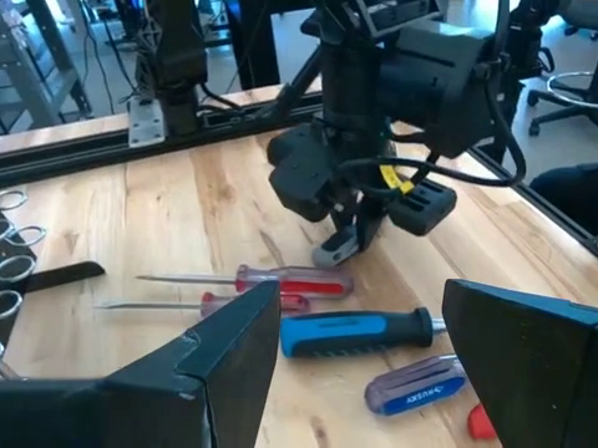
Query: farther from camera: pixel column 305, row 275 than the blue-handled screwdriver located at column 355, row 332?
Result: Yes
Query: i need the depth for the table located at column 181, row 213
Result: 504 mm
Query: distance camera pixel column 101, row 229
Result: 493 mm
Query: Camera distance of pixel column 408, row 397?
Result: 274 mm
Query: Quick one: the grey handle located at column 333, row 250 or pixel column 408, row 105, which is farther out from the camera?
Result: The grey handle located at column 333, row 250
